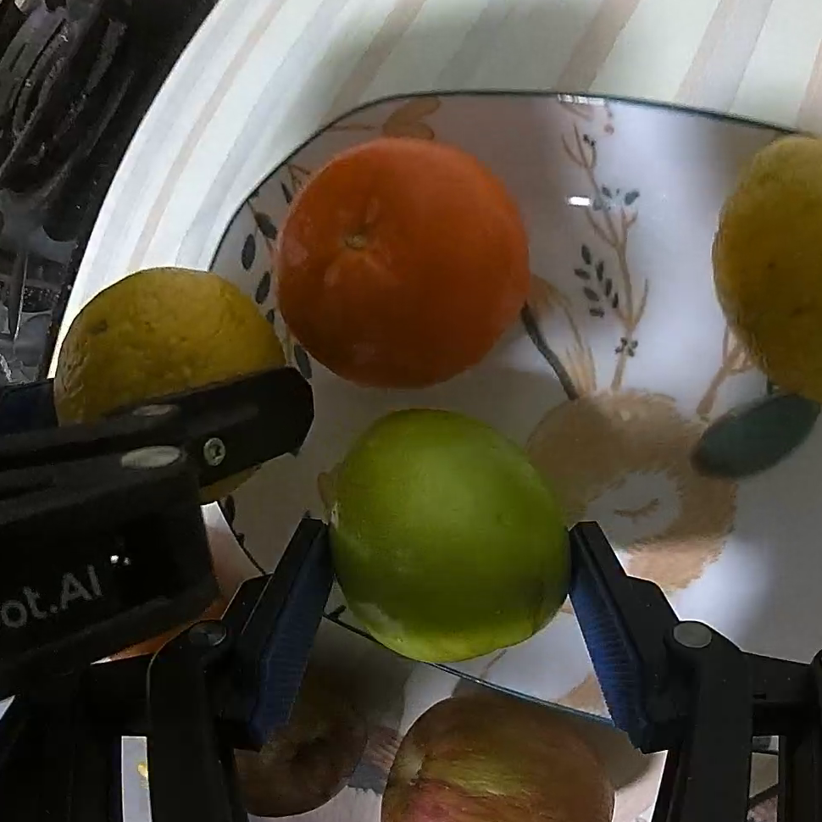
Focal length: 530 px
[request] Tell me how wide the green fruit at pixel column 448, row 527 is.
[reply] Approximately 4.8 cm.
[request] What's the grasp width for the orange fruit at pixel column 401, row 252?
[reply] Around 5.9 cm across.
[request] In three-dimensional space, how far apart are the green fruit at pixel column 448, row 527 and the floral oval tray at pixel column 631, row 382?
[reply] approx 7.1 cm
[request] Checking: how far is the floral oval tray from my camera right now?
[reply] Looks like 13.7 cm.
